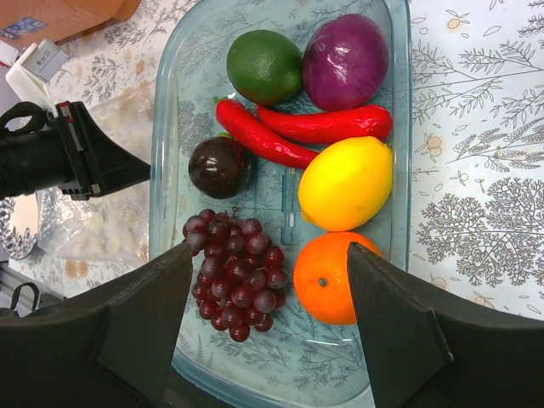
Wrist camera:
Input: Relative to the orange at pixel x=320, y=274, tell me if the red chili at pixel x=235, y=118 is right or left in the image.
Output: left
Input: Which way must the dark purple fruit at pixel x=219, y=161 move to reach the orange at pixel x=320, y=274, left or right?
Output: right
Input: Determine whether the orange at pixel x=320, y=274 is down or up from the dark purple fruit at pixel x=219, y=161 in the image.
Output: down
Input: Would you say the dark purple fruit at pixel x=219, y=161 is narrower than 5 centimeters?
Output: no
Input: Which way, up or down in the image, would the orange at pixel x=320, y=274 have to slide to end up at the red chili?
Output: up
